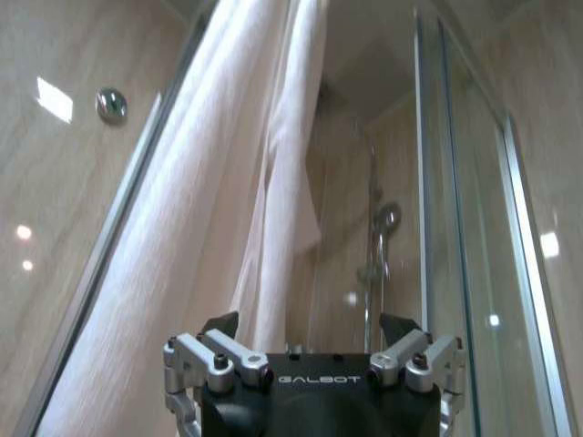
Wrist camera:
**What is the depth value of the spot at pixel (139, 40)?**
Maybe 119.1 cm.

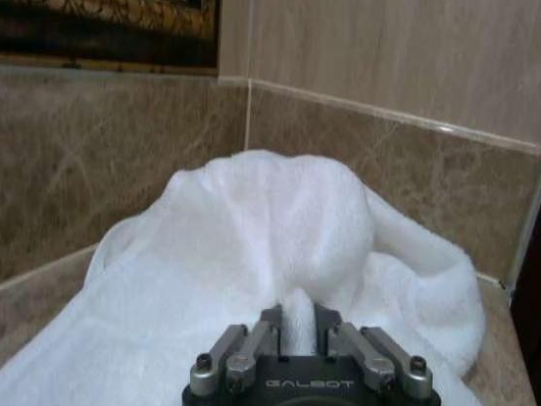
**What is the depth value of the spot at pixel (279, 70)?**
Maybe 46.0 cm.

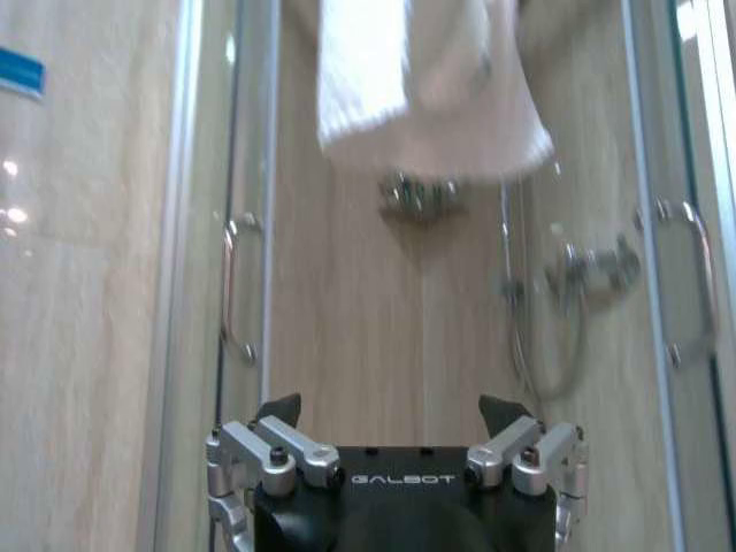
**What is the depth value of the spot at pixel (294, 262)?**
Maybe 108.1 cm.

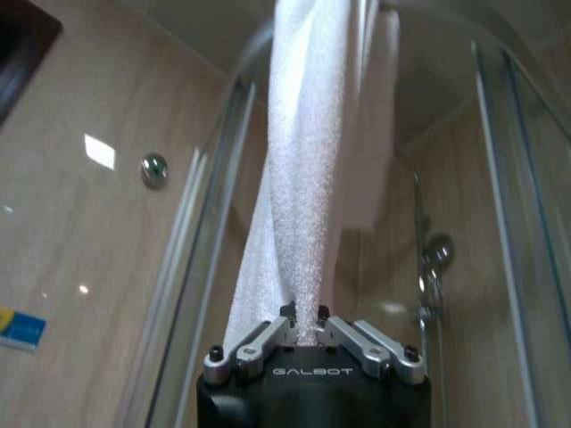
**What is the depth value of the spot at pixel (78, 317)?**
Maybe 82.5 cm.

